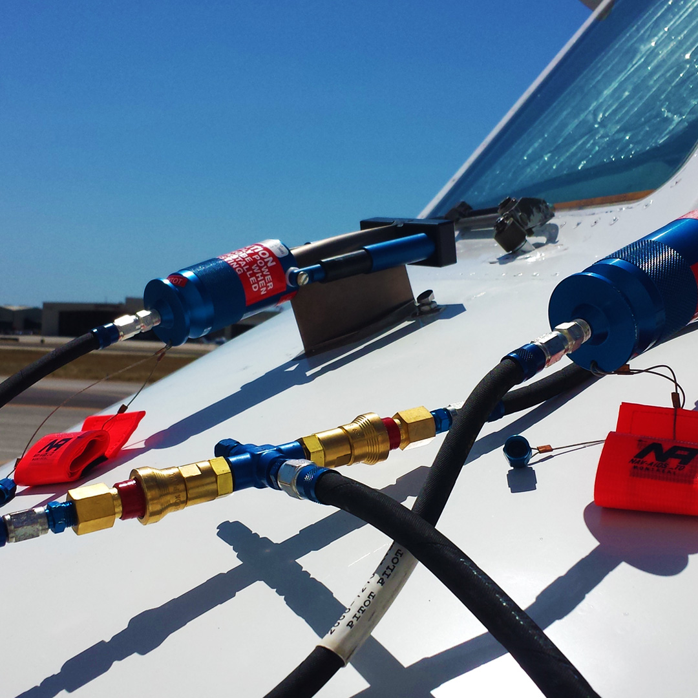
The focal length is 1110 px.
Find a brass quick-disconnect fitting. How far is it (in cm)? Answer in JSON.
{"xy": [182, 486], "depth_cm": 64.7}
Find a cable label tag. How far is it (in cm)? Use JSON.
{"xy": [371, 603], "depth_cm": 56.2}
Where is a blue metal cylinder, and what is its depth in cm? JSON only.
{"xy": [220, 290], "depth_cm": 100.1}
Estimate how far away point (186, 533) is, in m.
0.727
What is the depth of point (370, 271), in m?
1.151
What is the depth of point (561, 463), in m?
0.740
